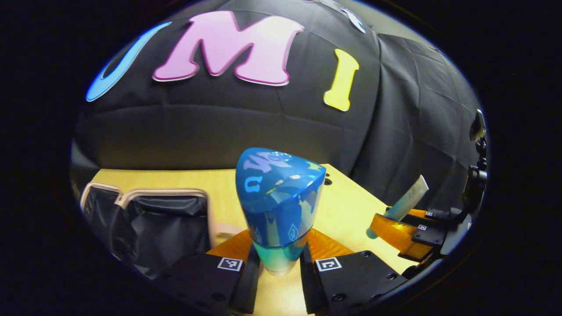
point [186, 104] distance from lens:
9.8 inches
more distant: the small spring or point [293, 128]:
not in the image
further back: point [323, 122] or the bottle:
point [323, 122]
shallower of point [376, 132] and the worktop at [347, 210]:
the worktop at [347, 210]
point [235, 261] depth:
2.5 inches
